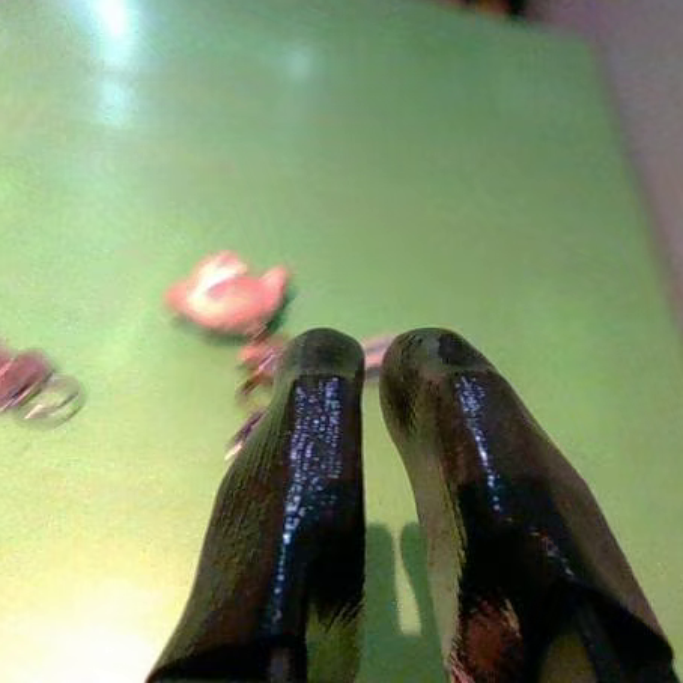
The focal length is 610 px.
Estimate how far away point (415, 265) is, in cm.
30.4
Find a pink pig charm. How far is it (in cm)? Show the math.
Position in the image: (221, 298)
Edge pixels: (182, 280), (278, 308)
Span in the image = √((278 - 182)² + (308 - 280)²) = 100 px
Real span ≈ 4.2 cm
Distance = focal length × real span / span in the image = 610 × 4.2 / 100 = 25.6 cm
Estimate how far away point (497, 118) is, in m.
0.415
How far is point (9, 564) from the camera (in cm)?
19.0
